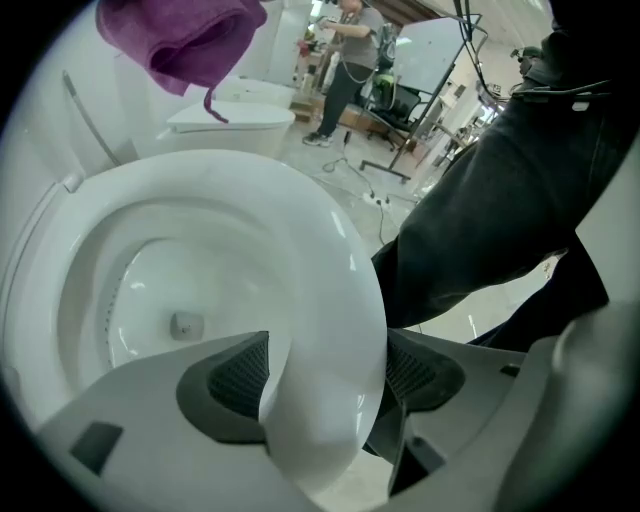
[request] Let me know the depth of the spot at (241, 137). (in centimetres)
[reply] 37.3
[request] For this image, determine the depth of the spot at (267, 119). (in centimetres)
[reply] 43.0
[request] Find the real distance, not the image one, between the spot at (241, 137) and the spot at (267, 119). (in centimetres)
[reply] 15.3
